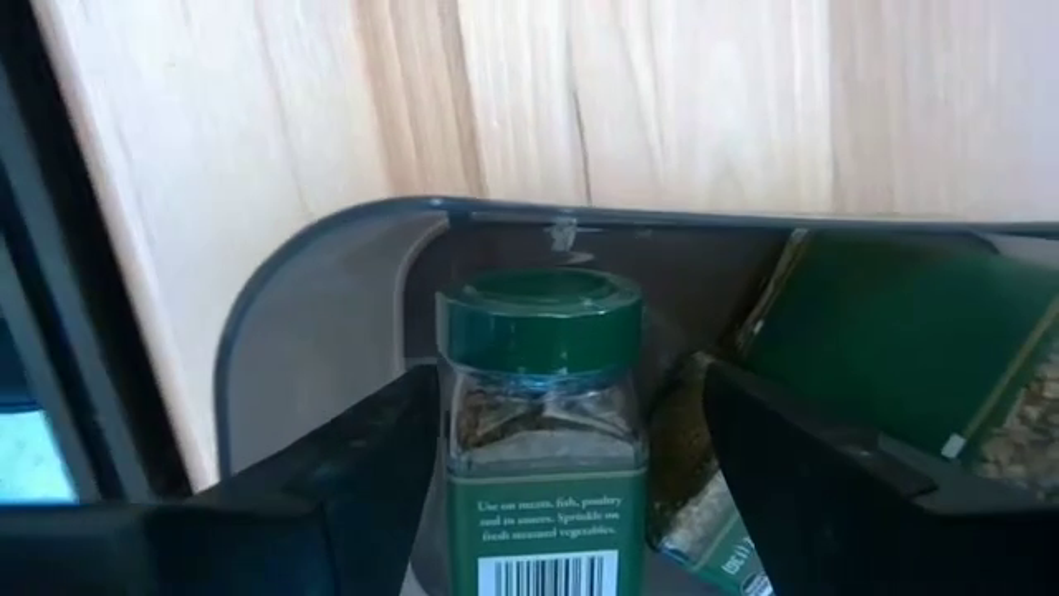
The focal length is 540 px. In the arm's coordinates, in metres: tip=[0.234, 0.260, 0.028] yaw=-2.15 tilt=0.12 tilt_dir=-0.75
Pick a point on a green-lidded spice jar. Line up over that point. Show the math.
Green-lidded spice jar: at (538, 325)
Where the gripper would land: (581, 390)
Offset right in the picture ≈ -0.009 m
Offset up in the picture ≈ 0.017 m
Picture right, in the arm's axes = (cos(yaw), sin(yaw)) = (cos(-2.15), sin(-2.15)) = (-0.547, -0.837)
Picture up, in the arm's axes = (-sin(yaw), cos(yaw)) = (0.837, -0.547)
Move = offset right * picture right + offset up * picture up = -0.009 * (-0.547, -0.837) + 0.017 * (0.837, -0.547) = (0.019, -0.002) m
New position = tip + move = (0.234, 0.260) + (0.019, -0.002) = (0.253, 0.258) m
Length of the move = sqrt(0.019^2 + (-0.002)^2) = 0.019 m
Lined up already (within 0.02 m)? 0.019 < 0.02, so yes
